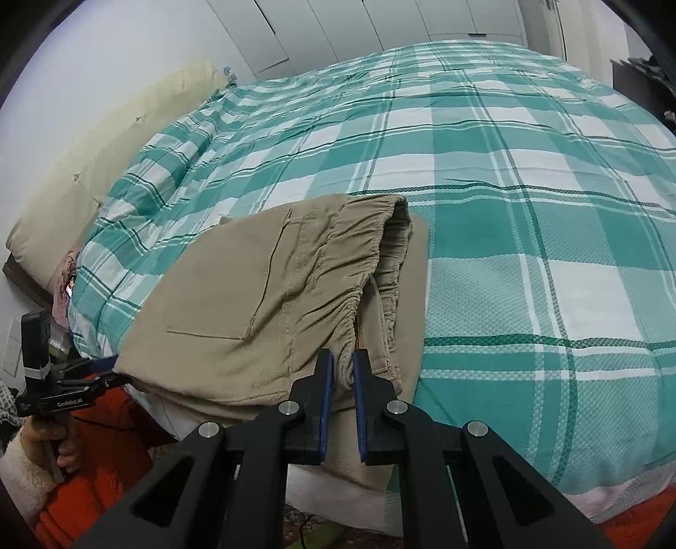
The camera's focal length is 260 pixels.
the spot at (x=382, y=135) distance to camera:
35 cm
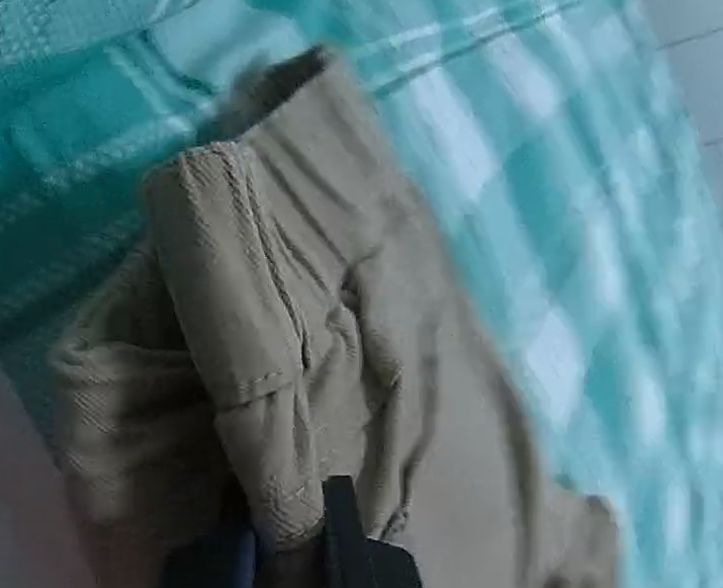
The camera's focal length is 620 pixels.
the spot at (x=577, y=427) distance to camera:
42 cm
